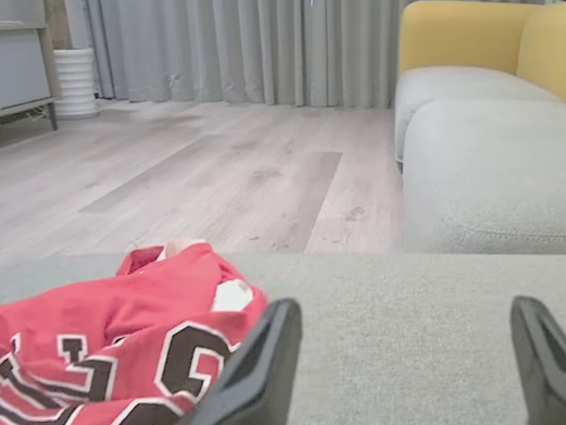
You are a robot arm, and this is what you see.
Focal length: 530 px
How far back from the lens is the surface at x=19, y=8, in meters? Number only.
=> 3.28
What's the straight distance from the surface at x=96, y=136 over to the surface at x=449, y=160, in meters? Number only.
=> 2.30
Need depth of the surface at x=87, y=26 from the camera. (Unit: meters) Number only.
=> 3.87
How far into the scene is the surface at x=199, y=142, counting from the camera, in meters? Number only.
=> 2.67
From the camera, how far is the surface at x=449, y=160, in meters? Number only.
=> 0.89
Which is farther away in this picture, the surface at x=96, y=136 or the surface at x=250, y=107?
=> surface at x=250, y=107
